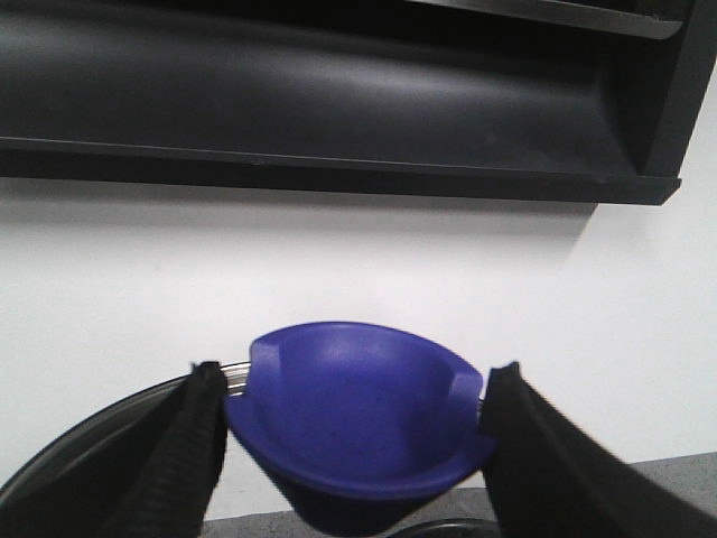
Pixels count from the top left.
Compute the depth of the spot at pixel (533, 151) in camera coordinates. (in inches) Close to 15.6 in.
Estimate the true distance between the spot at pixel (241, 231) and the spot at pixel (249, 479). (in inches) About 8.6 in apart.
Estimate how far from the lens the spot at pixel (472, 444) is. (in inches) Looks like 4.4 in.
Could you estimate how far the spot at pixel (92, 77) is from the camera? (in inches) Depth: 12.4 in.
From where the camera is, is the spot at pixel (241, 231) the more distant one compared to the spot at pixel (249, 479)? no
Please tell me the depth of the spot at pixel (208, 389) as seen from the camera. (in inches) Estimated at 3.8 in.
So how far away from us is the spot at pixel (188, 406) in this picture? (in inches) It's 3.5 in away.
